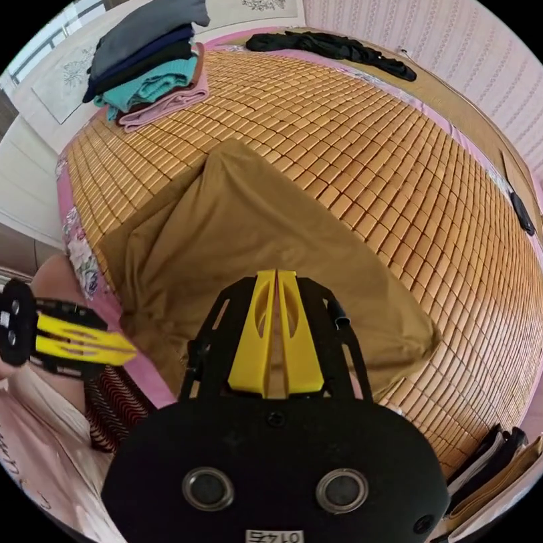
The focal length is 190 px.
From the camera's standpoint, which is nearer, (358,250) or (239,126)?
(358,250)

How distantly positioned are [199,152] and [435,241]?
0.459 metres

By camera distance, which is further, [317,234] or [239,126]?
[239,126]

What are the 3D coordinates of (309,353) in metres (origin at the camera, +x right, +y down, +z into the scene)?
(0.015, 0.032, 0.067)

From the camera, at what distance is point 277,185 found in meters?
0.257

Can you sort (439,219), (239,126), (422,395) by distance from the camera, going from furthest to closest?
(239,126) → (439,219) → (422,395)

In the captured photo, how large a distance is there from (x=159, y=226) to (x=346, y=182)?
313 mm

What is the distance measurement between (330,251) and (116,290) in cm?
34.1

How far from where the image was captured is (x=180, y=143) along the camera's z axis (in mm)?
314

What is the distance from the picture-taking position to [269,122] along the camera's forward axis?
0.318m

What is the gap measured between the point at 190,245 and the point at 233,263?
0.228 feet

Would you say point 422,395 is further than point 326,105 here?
No

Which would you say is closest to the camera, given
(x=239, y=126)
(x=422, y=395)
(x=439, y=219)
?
(x=422, y=395)

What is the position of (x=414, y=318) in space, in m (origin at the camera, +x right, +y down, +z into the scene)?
(0.185, 0.061, 0.195)

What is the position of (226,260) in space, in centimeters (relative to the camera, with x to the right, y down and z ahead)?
(-5.9, -1.4, 24.0)

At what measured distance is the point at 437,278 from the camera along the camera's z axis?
0.231 metres

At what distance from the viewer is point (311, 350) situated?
0.068m

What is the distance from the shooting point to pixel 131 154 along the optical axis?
322 mm

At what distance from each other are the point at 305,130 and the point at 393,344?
0.402m

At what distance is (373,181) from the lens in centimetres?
27.7

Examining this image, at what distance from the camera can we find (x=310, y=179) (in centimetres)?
28.2

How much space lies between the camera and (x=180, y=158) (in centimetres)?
30.4

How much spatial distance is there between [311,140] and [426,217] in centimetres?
25.7
